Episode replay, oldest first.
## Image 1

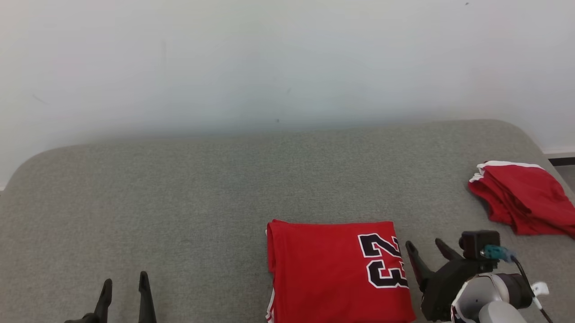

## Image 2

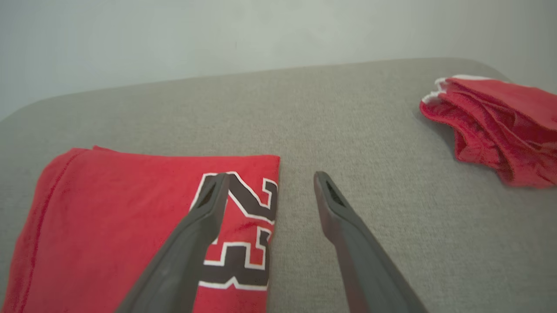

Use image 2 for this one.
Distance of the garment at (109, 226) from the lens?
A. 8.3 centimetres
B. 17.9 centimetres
B

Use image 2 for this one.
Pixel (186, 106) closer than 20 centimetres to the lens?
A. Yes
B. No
B

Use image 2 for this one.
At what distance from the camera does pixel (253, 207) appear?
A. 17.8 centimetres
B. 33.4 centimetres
A

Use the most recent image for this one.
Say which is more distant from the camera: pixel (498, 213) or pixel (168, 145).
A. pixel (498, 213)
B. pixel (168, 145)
B

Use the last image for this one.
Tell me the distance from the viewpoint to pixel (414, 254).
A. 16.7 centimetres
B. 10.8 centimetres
A

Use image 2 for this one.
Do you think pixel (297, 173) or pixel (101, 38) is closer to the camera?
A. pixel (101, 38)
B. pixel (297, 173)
B

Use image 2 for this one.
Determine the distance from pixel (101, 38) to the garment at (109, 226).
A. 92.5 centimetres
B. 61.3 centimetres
B

